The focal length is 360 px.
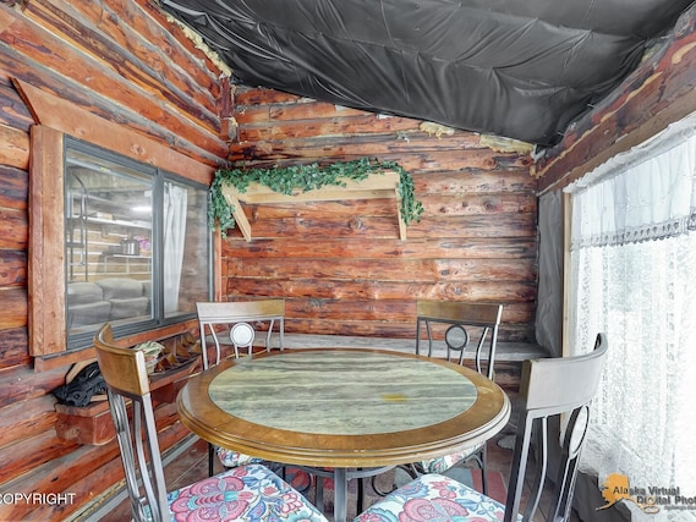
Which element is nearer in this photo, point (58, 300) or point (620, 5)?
point (620, 5)

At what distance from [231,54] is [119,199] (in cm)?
161

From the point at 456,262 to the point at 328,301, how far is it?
119cm

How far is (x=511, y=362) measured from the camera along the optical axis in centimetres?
304

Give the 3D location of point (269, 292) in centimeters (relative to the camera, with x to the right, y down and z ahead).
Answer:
(-76, 31, 342)

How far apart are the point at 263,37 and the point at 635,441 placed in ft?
10.5

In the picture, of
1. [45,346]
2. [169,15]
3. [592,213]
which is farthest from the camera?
[169,15]

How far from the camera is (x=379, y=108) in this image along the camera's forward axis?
3.08 meters

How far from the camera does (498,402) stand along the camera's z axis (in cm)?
126

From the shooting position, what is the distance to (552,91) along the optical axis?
6.81 feet

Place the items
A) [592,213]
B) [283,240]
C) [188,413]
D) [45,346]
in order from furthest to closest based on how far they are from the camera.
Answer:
[283,240], [592,213], [45,346], [188,413]

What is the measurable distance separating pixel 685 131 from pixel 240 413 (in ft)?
5.86

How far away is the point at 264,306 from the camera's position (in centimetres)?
228

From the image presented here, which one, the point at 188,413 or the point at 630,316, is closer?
the point at 188,413

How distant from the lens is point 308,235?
3332 mm

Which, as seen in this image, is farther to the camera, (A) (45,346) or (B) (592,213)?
(B) (592,213)

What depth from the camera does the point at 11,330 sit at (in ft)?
5.23

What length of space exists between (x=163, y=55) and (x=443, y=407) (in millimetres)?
2951

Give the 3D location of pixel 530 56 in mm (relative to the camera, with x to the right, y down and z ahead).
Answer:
(900, -1013, 1809)

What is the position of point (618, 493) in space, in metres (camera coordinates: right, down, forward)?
(1.22, 1.06, 1.67)

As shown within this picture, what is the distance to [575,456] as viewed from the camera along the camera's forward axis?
106cm

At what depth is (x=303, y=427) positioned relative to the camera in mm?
1040

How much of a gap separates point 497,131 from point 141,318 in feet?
9.74
